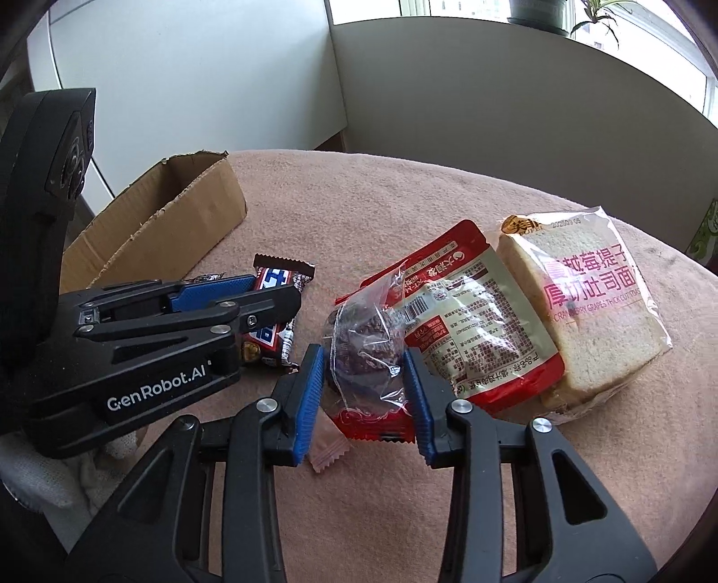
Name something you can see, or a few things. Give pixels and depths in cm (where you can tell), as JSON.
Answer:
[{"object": "pink candy wrapper", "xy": [326, 449], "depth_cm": 10.6}, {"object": "bar", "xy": [269, 334]}, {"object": "red pouch", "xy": [485, 323], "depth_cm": 12.3}]

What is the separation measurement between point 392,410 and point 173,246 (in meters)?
0.191

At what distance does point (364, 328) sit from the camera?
11.6 centimetres

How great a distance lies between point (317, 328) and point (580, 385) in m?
0.139

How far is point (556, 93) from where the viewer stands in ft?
1.232

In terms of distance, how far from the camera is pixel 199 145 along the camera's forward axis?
0.363 metres

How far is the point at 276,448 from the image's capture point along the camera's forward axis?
63 mm

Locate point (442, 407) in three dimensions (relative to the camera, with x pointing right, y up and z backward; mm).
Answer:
(25, -38, -76)

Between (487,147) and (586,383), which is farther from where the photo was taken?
(487,147)

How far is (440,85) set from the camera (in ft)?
1.656

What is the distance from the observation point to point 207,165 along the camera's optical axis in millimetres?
226

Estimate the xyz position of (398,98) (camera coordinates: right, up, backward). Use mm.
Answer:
(96, 465, -580)

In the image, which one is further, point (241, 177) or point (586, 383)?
point (241, 177)

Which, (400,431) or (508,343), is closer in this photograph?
(400,431)

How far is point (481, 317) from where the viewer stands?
12.5 centimetres

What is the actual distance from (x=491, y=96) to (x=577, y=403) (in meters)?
0.642

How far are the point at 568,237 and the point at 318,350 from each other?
0.148 meters

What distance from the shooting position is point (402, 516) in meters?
0.087
